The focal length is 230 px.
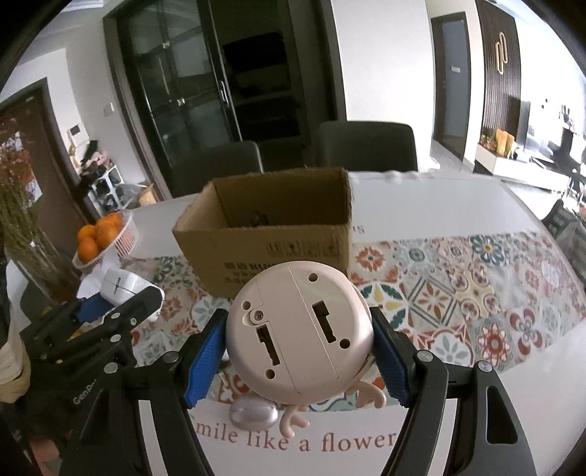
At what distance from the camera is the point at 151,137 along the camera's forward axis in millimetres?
1345

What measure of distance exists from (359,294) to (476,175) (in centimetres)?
78.7

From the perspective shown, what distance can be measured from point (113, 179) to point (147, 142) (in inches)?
17.69

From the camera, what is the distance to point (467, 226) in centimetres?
40.2

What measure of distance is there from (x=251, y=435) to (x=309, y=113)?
1684 millimetres

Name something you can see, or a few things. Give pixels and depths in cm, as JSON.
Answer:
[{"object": "cardboard box", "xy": [267, 242], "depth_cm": 24.7}, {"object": "round pink gadget", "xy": [299, 330], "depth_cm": 9.1}]

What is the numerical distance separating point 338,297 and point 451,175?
0.714m

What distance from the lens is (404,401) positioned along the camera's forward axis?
61mm

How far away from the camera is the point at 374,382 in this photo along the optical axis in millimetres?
240

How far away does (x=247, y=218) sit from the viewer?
0.413 metres

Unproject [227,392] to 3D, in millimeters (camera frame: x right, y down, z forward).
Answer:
(-94, 191, 255)

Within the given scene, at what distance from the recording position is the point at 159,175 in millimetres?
1564

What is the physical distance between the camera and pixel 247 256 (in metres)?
0.271

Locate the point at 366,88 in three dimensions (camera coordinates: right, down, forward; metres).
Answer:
(0.418, -0.975, 1.037)

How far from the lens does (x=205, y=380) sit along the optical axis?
0.076 metres

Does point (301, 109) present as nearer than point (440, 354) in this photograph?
No

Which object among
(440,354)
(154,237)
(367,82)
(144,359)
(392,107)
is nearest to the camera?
(440,354)

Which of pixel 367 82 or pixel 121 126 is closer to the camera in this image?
pixel 367 82
